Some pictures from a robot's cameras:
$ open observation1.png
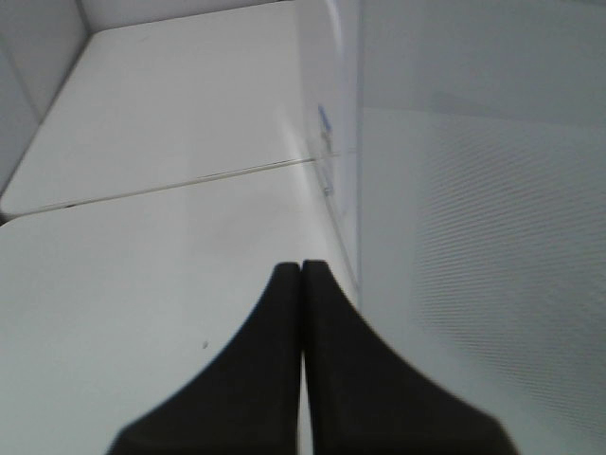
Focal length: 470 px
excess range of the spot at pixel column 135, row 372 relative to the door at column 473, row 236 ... 5.0 inches
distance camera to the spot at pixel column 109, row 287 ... 16.6 inches
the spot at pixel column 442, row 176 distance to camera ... 8.6 inches
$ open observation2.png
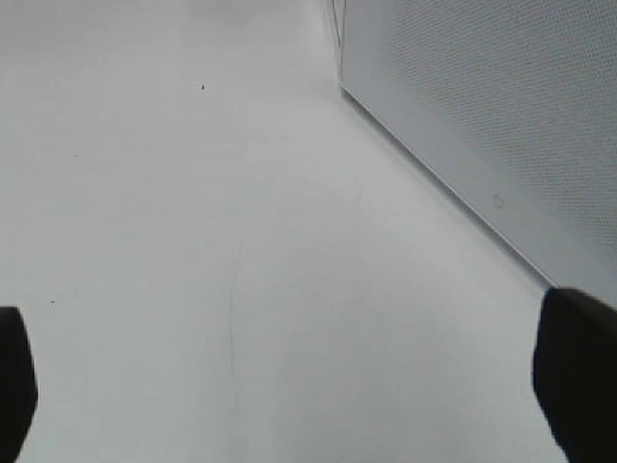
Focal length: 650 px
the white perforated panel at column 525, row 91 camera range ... 14.4 inches
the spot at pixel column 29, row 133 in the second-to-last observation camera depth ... 25.9 inches
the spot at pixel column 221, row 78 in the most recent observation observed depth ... 22.2 inches
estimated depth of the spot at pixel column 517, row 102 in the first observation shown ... 6.8 inches
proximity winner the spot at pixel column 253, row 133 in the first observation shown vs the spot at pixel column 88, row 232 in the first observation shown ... the spot at pixel column 88, row 232 in the first observation shown
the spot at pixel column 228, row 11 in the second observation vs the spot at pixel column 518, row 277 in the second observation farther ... the spot at pixel column 228, row 11 in the second observation
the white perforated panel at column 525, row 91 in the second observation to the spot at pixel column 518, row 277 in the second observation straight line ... 5.0 inches
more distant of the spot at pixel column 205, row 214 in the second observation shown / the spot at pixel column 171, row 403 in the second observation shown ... the spot at pixel column 205, row 214 in the second observation shown
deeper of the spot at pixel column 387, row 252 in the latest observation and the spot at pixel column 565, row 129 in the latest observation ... the spot at pixel column 387, row 252 in the latest observation
